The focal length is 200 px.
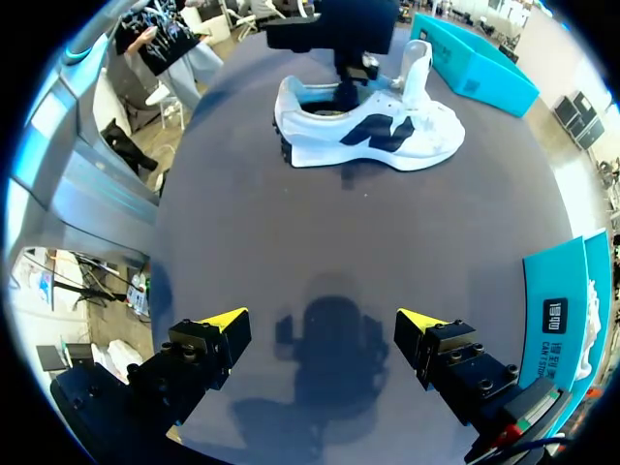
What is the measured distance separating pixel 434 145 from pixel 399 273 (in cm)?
18.2

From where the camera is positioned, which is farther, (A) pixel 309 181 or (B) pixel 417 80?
(A) pixel 309 181

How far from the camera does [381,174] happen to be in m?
0.273

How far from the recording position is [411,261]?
0.786 feet

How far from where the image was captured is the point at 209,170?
0.295m

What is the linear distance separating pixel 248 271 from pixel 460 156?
386mm

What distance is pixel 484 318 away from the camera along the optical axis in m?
0.209

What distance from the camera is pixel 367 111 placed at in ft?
0.628

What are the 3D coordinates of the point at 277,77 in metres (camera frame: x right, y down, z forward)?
(-0.107, -0.374, 0.359)

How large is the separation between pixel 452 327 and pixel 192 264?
0.309m

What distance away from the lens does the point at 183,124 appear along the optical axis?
1362 millimetres

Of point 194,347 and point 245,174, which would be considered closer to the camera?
point 194,347

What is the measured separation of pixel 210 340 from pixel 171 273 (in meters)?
0.265

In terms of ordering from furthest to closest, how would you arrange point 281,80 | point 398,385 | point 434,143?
point 281,80
point 434,143
point 398,385

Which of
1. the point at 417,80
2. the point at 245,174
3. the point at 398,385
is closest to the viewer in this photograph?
the point at 417,80

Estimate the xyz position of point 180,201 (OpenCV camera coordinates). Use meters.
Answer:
(-0.245, -0.064, 0.283)

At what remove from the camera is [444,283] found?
0.751 feet

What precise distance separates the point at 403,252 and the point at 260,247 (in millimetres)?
183

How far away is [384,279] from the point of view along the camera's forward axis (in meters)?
0.236

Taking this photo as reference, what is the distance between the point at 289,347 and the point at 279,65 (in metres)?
0.608

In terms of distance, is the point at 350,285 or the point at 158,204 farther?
the point at 158,204

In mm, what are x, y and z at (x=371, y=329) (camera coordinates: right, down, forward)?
(57, 109, 221)

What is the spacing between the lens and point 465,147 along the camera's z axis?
283 millimetres
